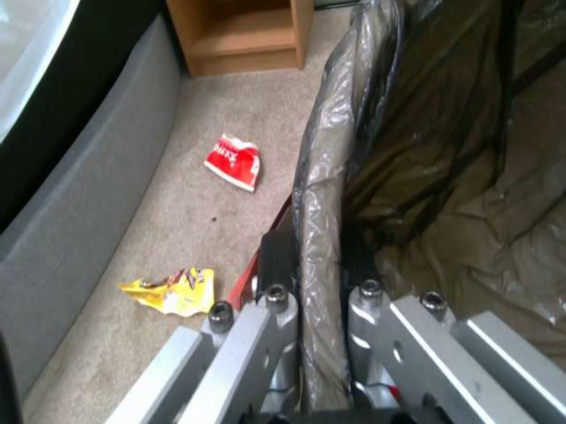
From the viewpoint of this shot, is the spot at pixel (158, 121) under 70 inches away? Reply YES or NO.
YES
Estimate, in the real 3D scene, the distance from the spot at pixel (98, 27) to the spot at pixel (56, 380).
23.1 inches
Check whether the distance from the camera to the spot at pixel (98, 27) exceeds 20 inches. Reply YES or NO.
YES
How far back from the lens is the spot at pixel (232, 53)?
41.2 inches
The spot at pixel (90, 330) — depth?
25.6 inches
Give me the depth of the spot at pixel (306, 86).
38.1 inches
